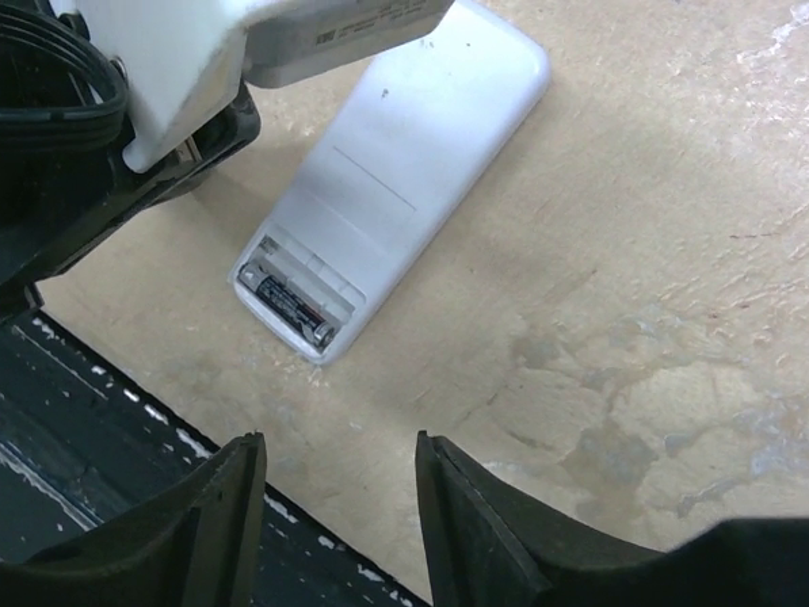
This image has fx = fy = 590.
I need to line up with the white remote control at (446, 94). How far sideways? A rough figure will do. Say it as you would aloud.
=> right three centimetres
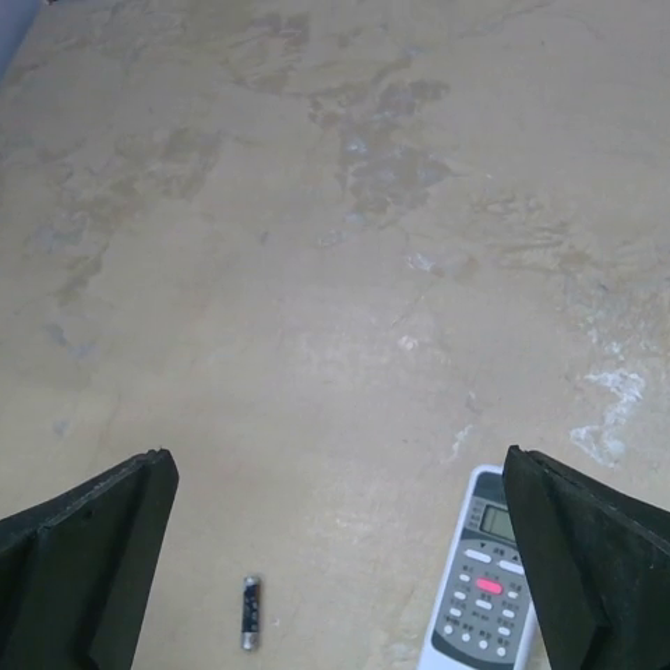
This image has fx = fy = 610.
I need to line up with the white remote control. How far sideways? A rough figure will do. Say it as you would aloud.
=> right seven centimetres
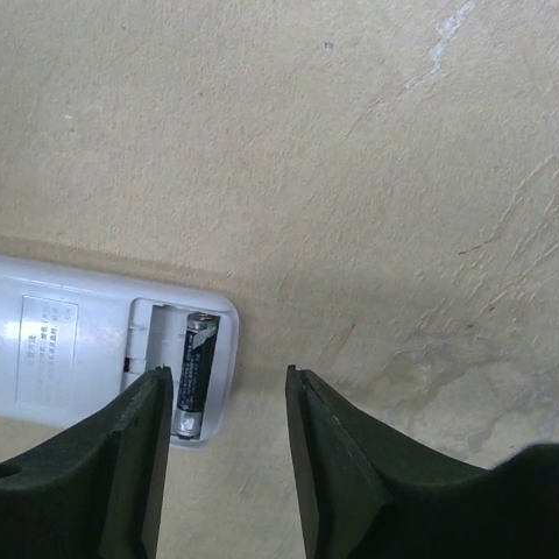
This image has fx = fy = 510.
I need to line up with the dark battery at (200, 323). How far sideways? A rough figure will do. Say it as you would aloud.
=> left one centimetre
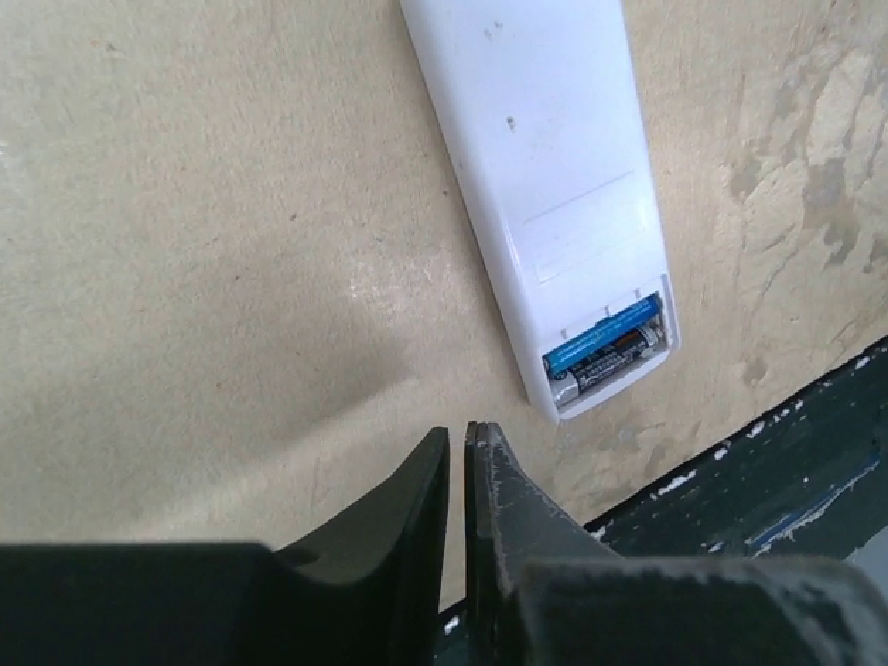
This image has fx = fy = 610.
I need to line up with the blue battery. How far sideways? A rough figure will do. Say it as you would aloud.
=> right five centimetres
